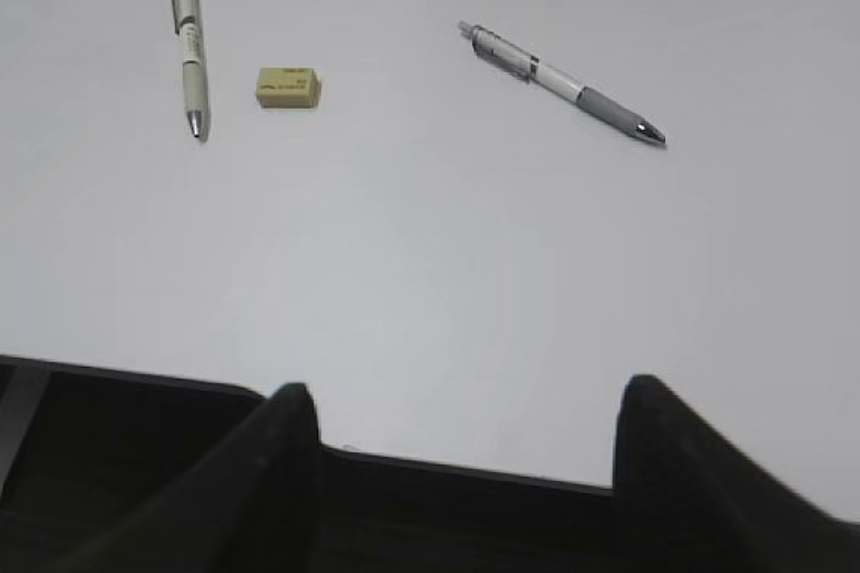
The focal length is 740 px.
1. Compared with the spot now at the image centre, does the eraser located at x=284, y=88 slip out of the picture later or earlier when the camera turns right? Format: JSON
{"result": "earlier"}
2. If this photo were rotated 180 degrees, which side would the eraser be on, right or left? Format: JSON
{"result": "right"}
